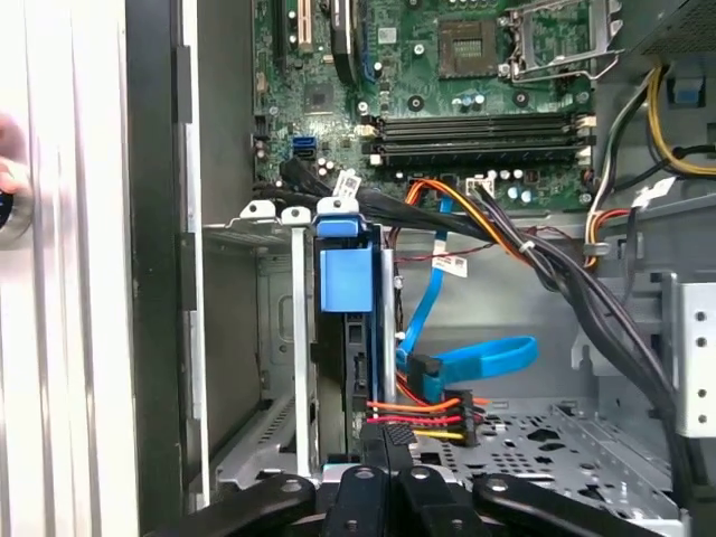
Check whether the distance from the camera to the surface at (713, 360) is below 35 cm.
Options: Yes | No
Yes
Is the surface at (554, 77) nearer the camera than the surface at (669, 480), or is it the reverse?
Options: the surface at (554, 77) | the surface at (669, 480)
the surface at (669, 480)
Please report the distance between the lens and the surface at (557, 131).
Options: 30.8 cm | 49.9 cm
30.8 cm
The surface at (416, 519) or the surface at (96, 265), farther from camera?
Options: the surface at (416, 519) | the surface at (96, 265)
the surface at (96, 265)
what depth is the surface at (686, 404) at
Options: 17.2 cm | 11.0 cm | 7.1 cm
17.2 cm
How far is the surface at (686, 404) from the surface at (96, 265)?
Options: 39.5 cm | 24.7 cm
39.5 cm
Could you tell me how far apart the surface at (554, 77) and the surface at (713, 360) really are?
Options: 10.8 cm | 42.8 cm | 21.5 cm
21.5 cm
